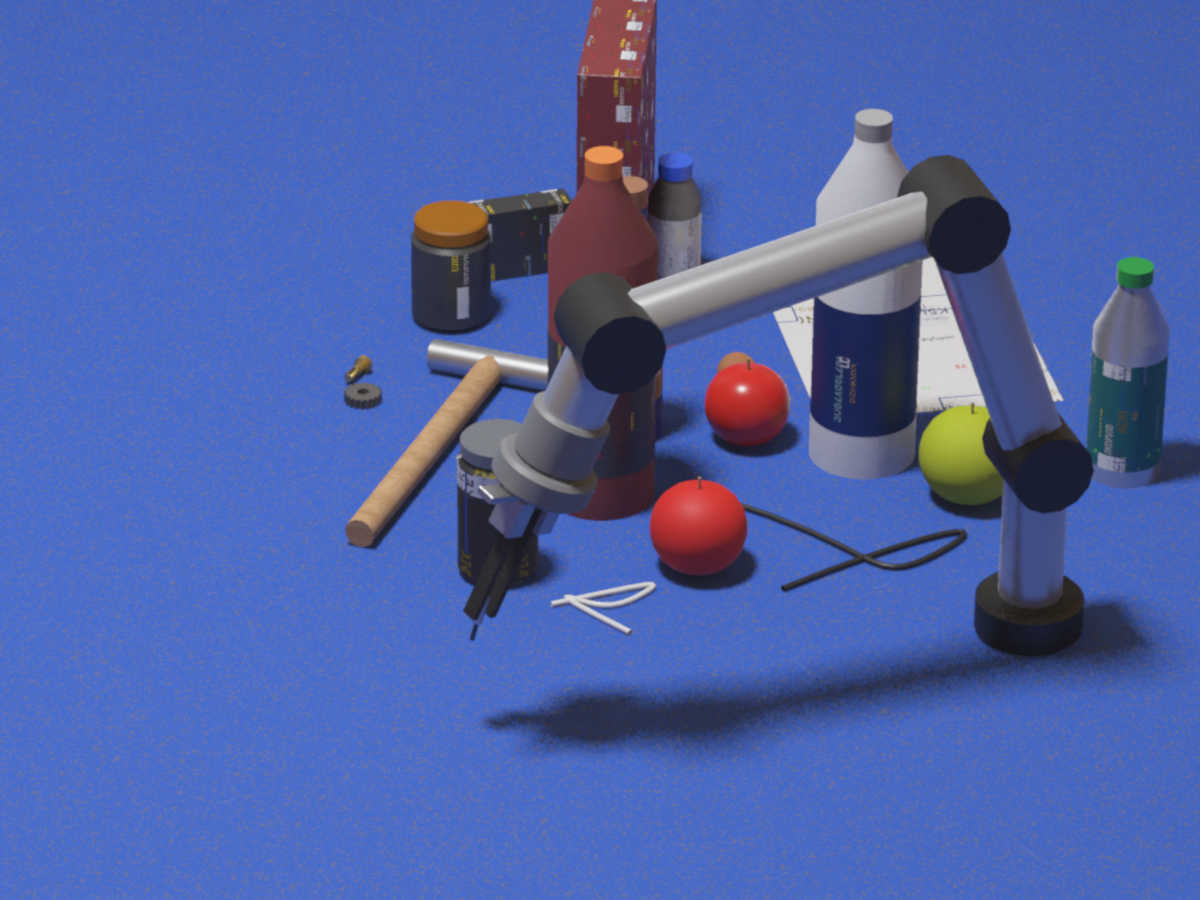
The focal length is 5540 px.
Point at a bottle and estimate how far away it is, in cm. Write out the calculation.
Position in the image: (1128, 381)
Opposite edges: (1121, 487), (1136, 257)
Span in the image = sqrt((1136 - 1121)^2 + (487 - 257)^2) = 230 px
True span: about 19.8 cm
Depth = focal length * true span / span in the image = 5540 * 19.8 / 230 = 476.9 cm
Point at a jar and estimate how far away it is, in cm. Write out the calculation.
Position in the image: (451, 266)
Opposite edges: (451, 200), (451, 332)
Span in the image = 332 - 200 = 132 px
True span: about 11.4 cm
Depth = focal length * true span / span in the image = 5540 * 11.4 / 132 = 478.5 cm
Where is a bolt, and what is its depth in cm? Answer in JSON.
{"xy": [359, 367], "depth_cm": 469.7}
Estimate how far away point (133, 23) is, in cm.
530.1
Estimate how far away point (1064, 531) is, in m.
4.307
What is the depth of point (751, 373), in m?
4.581
